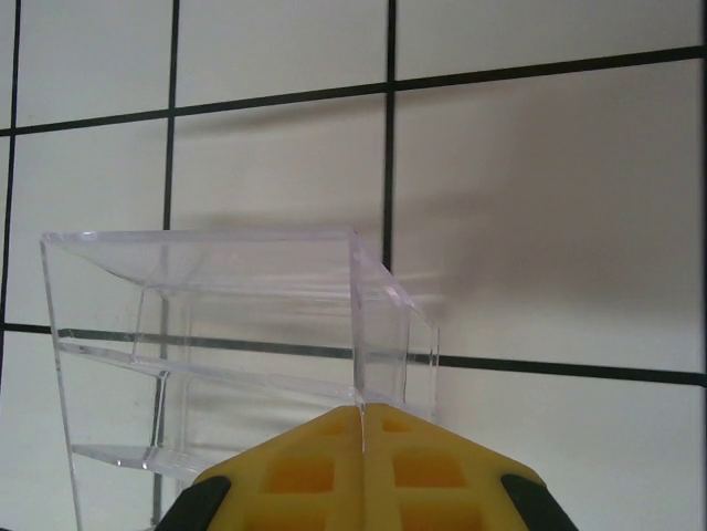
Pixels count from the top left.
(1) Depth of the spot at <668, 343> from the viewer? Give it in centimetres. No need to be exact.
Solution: Looks like 13 cm.
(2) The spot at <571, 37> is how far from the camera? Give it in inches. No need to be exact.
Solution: 6 in or so.
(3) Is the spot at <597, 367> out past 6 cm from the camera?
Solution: Yes.
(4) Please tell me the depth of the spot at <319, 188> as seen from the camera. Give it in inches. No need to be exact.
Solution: It's about 7 in away.
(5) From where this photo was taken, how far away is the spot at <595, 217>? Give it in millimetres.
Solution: Looks like 140 mm.
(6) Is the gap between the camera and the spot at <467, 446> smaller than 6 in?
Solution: Yes.
